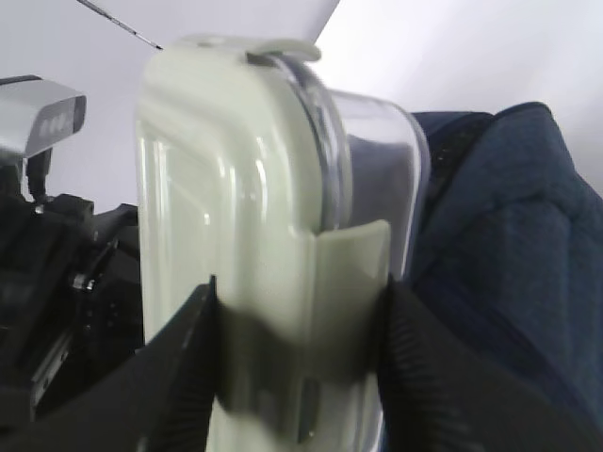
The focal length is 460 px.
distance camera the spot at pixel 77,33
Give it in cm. 55.7cm
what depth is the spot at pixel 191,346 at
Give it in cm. 8.5cm
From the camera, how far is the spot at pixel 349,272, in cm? 9.4cm
